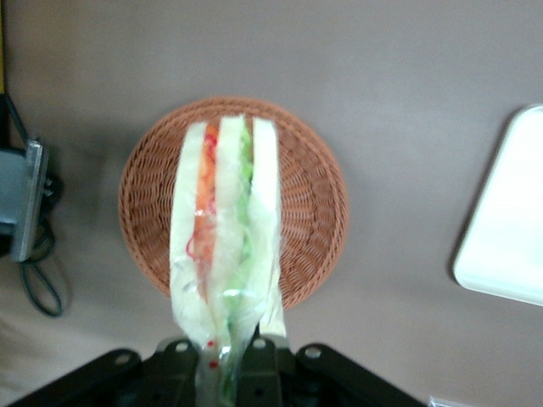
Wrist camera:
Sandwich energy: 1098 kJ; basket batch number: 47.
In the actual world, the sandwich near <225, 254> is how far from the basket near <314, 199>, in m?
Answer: around 0.334m
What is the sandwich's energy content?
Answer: The sandwich's energy content is 1098 kJ.
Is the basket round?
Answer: Yes, it's round.
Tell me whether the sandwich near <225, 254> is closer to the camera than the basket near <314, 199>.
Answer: yes
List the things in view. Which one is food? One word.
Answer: Sandwich
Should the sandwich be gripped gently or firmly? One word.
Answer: Gently
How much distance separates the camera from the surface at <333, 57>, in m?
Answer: around 0.419m
